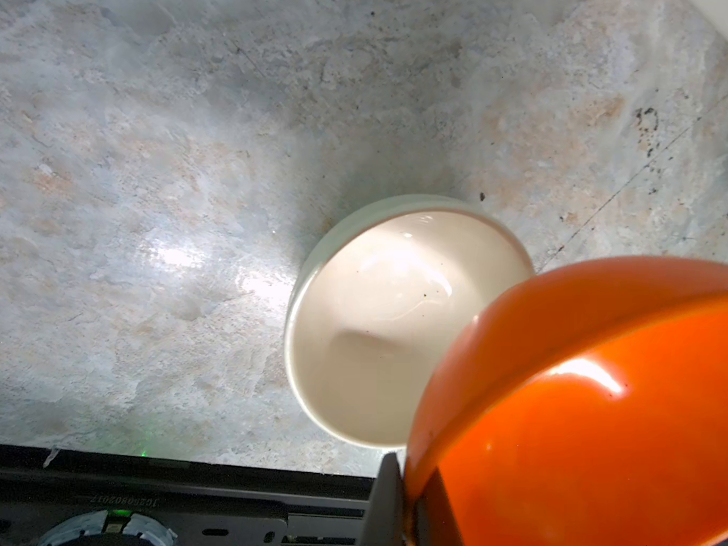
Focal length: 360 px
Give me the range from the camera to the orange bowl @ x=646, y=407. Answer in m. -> Close to 0.120 m.
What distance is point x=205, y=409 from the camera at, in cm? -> It's 22.2 cm away.
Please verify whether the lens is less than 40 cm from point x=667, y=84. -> yep
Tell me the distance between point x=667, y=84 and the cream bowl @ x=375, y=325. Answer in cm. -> I'd say 21.9 cm.
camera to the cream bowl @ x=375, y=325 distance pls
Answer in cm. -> I'd estimate 21.7 cm.
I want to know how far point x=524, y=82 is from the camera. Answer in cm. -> The depth is 17.8 cm.
